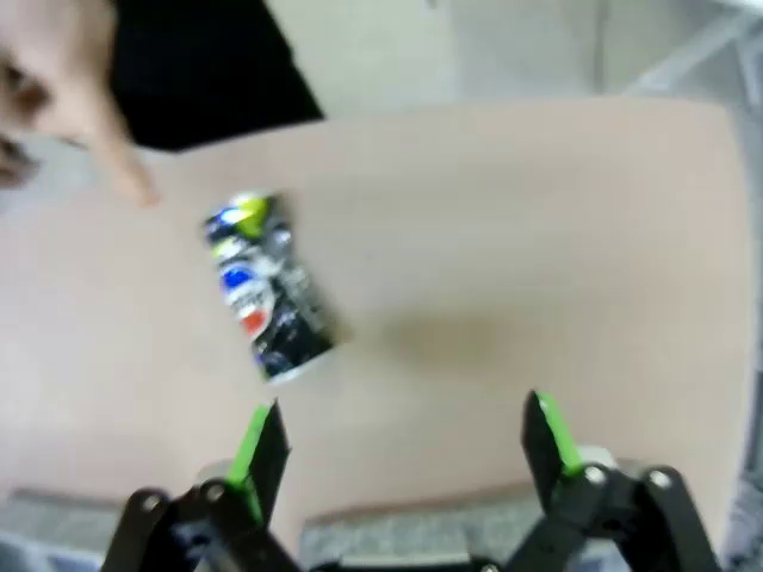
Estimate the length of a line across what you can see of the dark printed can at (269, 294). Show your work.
Real size ~ 10.6 cm
Edges: (232, 199), (299, 369)
Size in the image = sqrt((299 - 232)**2 + (369 - 199)**2) = 183 px
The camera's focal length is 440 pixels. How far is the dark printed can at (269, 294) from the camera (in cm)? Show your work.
Distance = focal length * real size / size in the image = 440 * 10.6 / 183 = 25.5 cm
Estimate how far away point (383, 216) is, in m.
0.280
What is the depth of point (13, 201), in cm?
123.5
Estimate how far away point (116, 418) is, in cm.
30.9
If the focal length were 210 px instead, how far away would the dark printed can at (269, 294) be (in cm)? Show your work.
Distance = focal length * real size / size in the image = 210 * 10.6 / 183 = 12.2 cm
